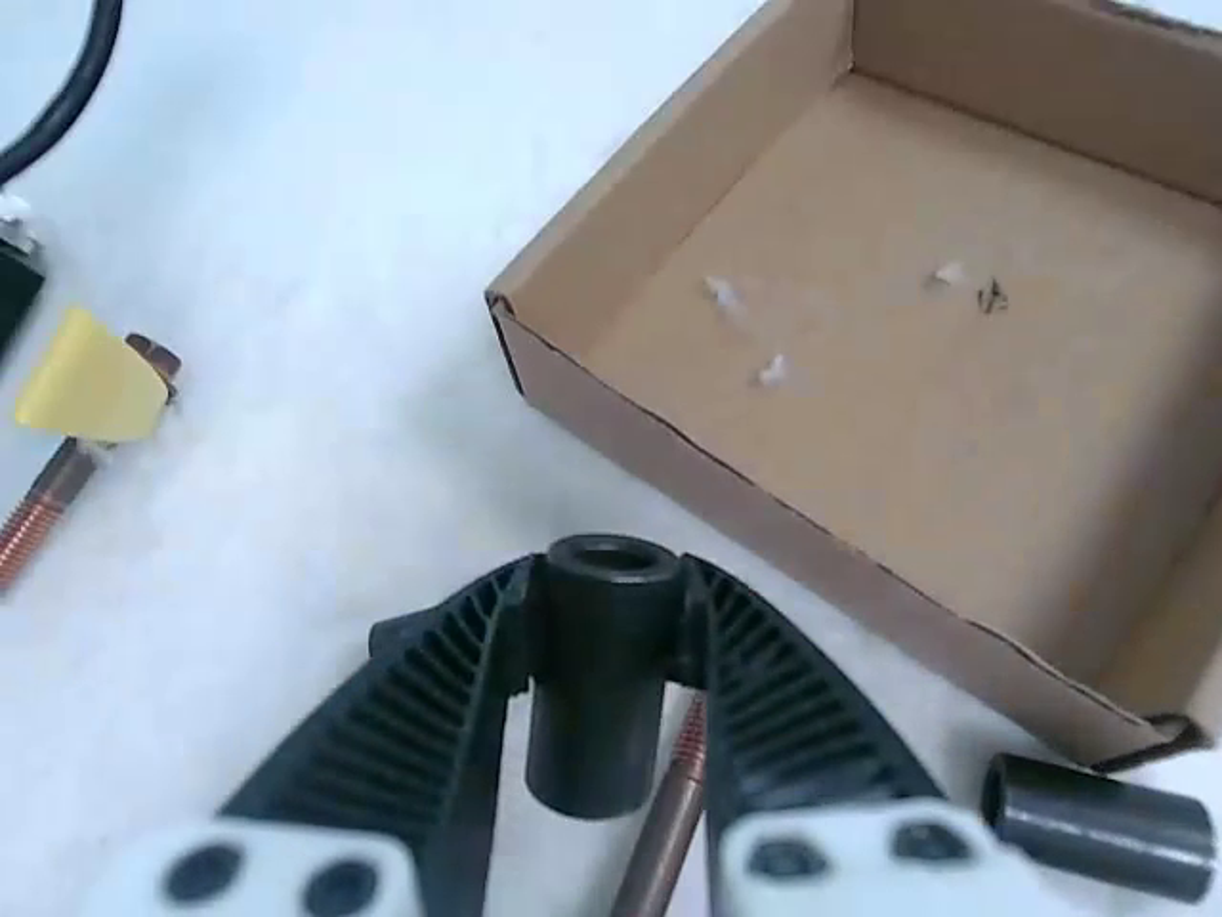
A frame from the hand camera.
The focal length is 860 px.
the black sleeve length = 40 millimetres
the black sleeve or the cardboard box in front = The black sleeve
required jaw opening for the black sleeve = 18 millimetres
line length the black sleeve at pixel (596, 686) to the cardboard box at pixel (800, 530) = 61 millimetres
